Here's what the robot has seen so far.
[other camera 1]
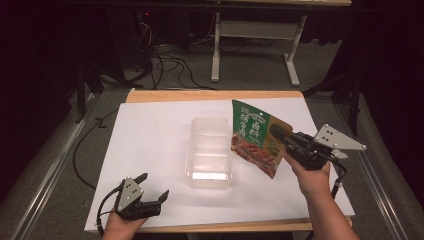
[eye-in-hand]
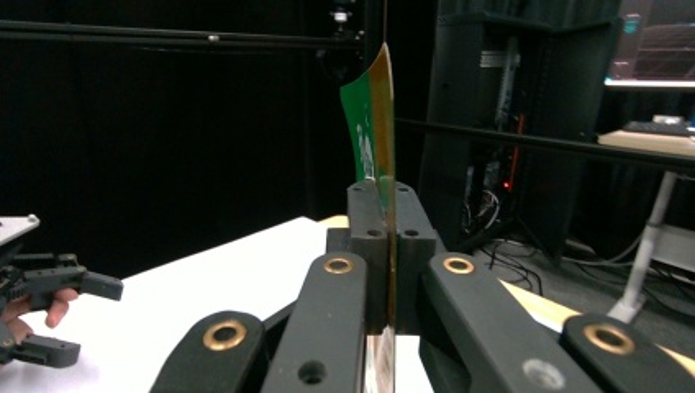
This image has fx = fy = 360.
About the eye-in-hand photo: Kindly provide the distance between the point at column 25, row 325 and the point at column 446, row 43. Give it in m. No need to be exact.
1.6
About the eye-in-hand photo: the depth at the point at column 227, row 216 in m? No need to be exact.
1.4
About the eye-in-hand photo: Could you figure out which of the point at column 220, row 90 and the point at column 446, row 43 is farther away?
point at column 446, row 43
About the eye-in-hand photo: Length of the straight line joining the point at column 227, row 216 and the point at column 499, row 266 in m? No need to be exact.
1.3
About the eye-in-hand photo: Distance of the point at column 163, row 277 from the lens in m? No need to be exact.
0.5
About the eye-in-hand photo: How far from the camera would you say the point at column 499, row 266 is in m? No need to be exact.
1.7
